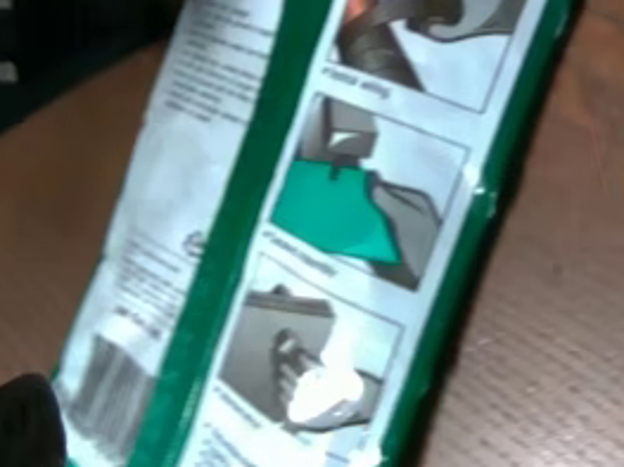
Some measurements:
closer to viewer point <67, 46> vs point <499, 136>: point <499, 136>
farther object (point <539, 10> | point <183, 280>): point <183, 280>
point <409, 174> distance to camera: 19.7 cm
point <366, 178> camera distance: 20.3 cm
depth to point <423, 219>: 19.5 cm
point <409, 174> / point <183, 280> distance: 8.4 cm
